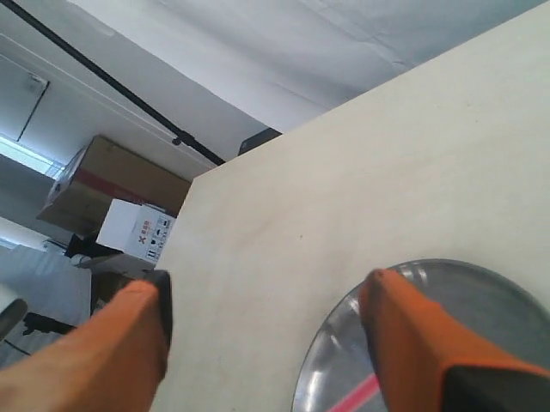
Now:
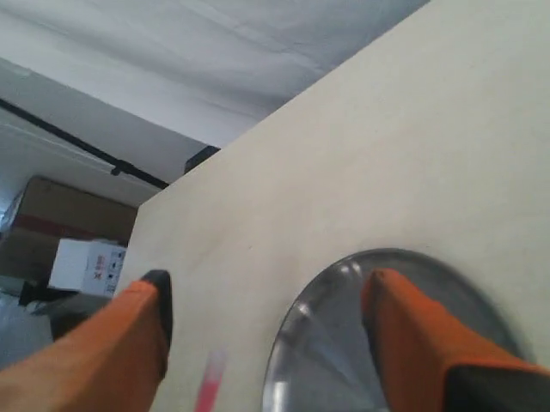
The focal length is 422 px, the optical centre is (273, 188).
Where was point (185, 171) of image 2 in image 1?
[241, 151]
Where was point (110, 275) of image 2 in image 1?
[153, 241]
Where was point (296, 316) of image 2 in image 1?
[346, 310]
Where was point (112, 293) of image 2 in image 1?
[152, 259]
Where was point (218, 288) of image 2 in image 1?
[263, 270]
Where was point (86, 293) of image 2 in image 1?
[128, 255]
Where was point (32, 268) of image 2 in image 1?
[83, 222]
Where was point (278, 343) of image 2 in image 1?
[322, 334]
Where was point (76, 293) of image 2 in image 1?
[119, 253]
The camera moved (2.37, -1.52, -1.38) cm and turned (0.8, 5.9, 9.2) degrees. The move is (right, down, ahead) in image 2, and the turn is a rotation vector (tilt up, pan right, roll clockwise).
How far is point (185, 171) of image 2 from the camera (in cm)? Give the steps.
Match in image 1: (241, 151)
Lens distortion: small
Without the rotation = (241, 151) rotated by (-0.8, -5.9, -9.2) degrees = (192, 166)
Disparity in x = 192 - 185 = 7 px, too small to triangulate
Depth by eye ≈ 152.1 cm
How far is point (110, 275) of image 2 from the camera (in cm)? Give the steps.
Match in image 1: (153, 241)
Lens distortion: small
Without the rotation = (153, 241) rotated by (-0.8, -5.9, -9.2) degrees = (115, 272)
Disparity in x = 115 - 110 = 5 px, too small to triangulate
Depth by eye ≈ 168.9 cm
